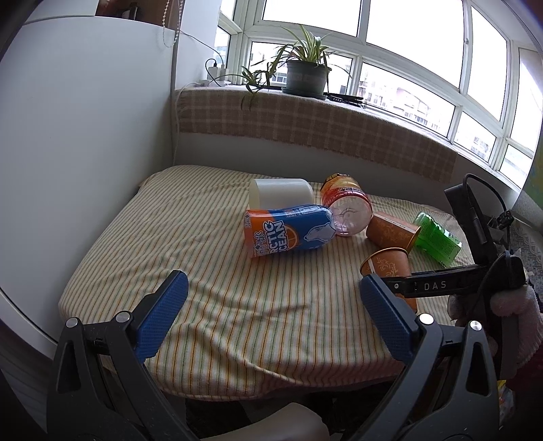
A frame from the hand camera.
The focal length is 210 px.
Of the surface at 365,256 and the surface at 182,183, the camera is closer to the surface at 365,256.
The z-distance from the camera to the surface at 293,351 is 0.180 metres.
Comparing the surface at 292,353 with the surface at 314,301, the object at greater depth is the surface at 314,301.
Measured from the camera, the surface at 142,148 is 0.433 metres away.
